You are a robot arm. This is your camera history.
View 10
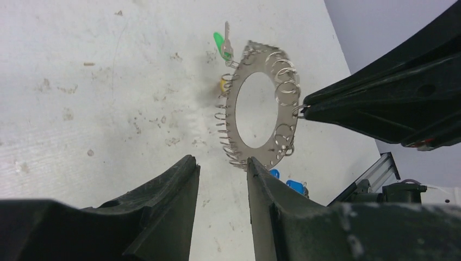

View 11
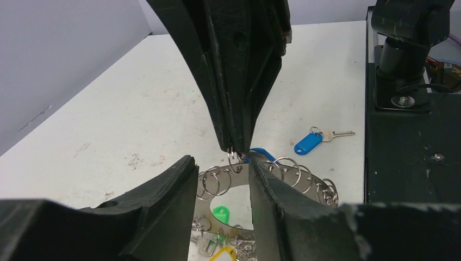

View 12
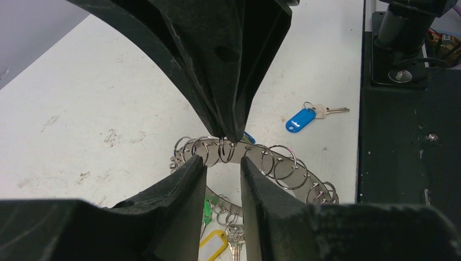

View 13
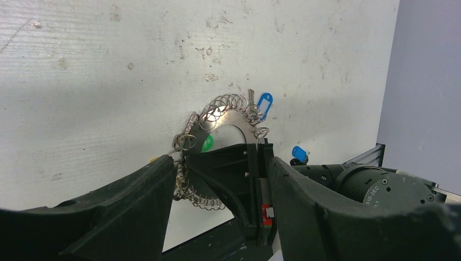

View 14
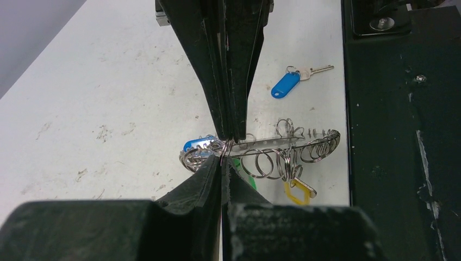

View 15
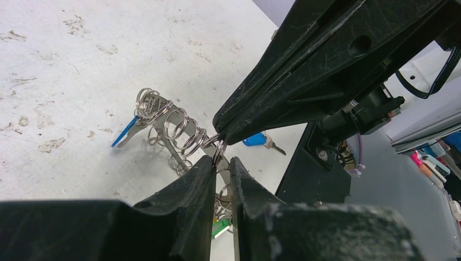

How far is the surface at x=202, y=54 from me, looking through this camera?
Its depth is about 41.4 cm.
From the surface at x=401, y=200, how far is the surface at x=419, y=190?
About 15.2 cm.
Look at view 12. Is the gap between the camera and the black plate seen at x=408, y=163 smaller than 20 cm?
no
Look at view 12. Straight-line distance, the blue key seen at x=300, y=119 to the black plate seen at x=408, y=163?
Just about 13.4 cm.
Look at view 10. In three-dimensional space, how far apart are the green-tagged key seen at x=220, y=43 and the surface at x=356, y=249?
It comes to 42.4 cm.
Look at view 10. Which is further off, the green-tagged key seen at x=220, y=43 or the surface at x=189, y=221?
It would be the green-tagged key seen at x=220, y=43.
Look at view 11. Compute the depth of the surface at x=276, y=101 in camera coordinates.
About 43.6 cm.
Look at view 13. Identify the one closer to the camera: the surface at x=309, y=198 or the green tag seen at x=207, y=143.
Should be the surface at x=309, y=198.
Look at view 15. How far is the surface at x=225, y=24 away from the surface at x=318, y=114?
Roughly 42.7 cm in a straight line.
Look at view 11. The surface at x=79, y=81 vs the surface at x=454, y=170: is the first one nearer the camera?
no
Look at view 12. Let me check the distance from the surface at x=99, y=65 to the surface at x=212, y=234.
About 43.3 cm.
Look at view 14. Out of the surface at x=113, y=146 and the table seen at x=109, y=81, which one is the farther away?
My answer is the table seen at x=109, y=81.
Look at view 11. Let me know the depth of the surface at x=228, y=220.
It's 29.5 cm away.
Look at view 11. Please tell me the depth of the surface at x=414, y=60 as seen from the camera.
35.8 cm.
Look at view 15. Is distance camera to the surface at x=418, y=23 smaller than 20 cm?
yes
